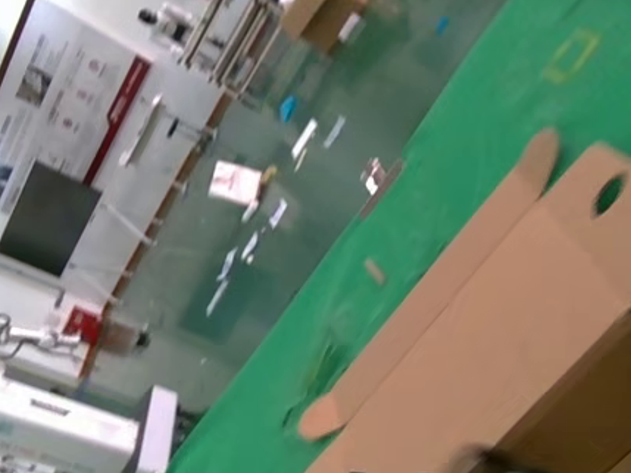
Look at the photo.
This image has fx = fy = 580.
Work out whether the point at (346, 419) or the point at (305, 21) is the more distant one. point at (305, 21)
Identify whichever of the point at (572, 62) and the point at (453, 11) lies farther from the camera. point at (453, 11)
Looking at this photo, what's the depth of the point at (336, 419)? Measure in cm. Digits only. 46.4
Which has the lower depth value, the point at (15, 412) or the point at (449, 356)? point at (449, 356)
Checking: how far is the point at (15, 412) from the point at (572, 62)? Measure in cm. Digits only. 290.3
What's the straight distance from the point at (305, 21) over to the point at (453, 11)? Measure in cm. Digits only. 152.5
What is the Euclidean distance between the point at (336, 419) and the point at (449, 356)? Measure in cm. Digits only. 15.5
